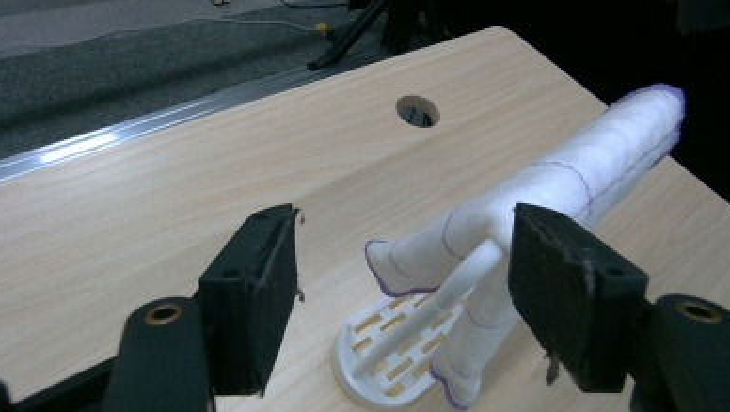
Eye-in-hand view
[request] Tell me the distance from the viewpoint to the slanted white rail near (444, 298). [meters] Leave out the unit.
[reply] 0.131
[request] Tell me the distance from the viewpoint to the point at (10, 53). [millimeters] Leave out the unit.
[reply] 1163
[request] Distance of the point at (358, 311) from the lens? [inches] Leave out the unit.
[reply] 11.3
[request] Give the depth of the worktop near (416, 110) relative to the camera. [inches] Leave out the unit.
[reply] 18.2
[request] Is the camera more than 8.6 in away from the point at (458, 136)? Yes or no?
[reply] yes
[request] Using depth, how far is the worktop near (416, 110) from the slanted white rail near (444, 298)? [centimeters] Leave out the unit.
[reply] 35.9
